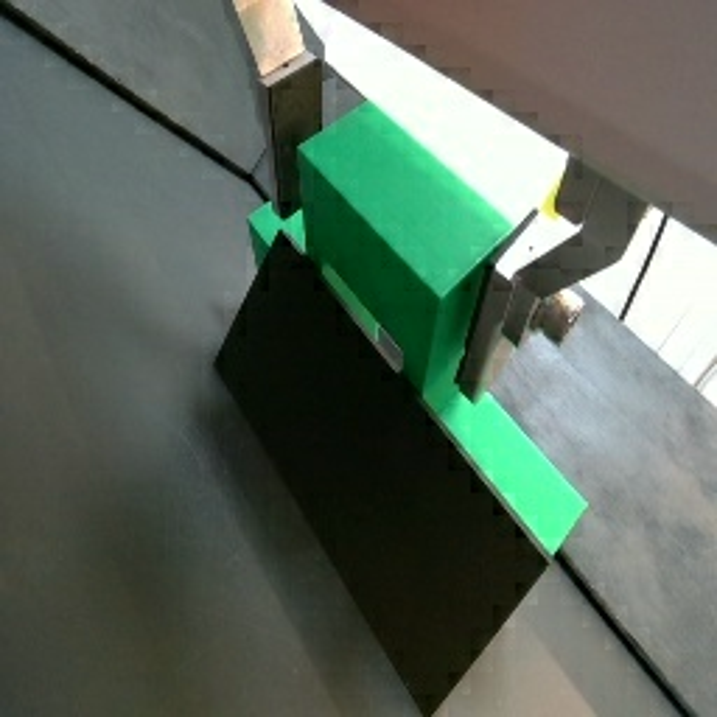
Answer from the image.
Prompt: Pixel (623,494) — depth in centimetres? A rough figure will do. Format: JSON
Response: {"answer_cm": 34}

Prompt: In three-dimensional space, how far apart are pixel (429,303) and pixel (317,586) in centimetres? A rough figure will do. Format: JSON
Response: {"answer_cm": 7}

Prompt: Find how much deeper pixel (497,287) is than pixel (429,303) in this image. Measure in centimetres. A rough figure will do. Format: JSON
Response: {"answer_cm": 3}

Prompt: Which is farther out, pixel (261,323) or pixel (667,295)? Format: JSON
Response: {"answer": "pixel (667,295)"}

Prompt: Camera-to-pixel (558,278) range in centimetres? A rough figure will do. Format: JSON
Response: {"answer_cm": 13}

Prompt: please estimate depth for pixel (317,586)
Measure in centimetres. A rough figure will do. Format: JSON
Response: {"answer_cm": 13}

